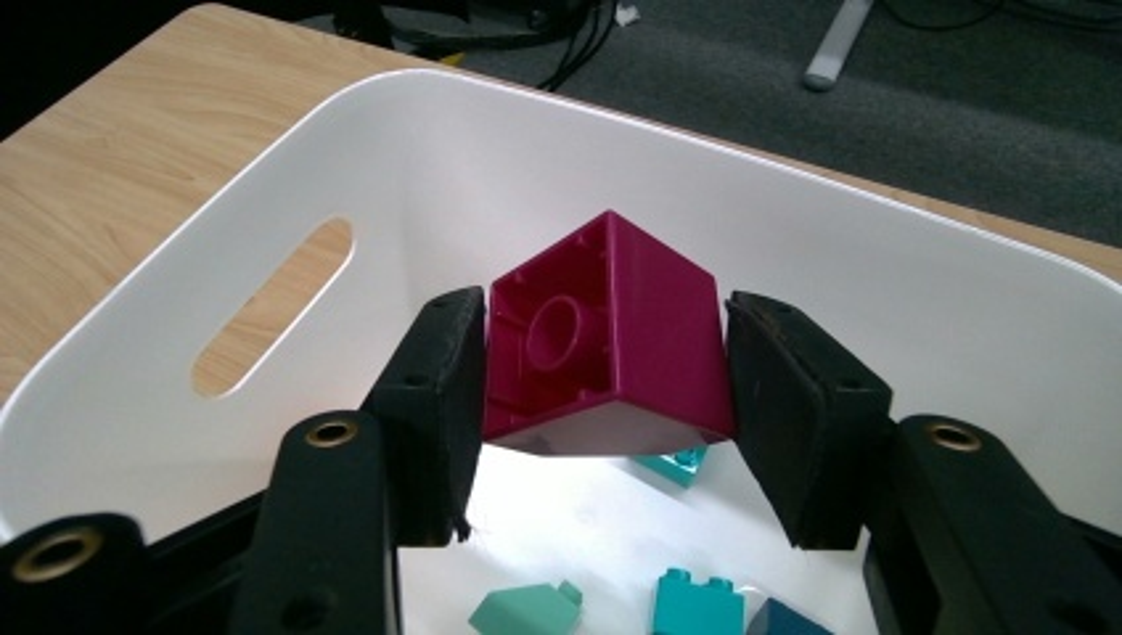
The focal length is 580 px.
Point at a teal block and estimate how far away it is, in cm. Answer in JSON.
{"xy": [535, 609], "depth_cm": 21.8}
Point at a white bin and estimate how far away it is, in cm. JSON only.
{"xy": [464, 165], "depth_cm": 23.5}
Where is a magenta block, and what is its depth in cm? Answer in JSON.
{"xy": [604, 345], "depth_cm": 9.0}
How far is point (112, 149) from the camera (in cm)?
42.9
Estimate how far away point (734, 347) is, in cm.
10.0
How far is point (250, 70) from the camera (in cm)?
47.0
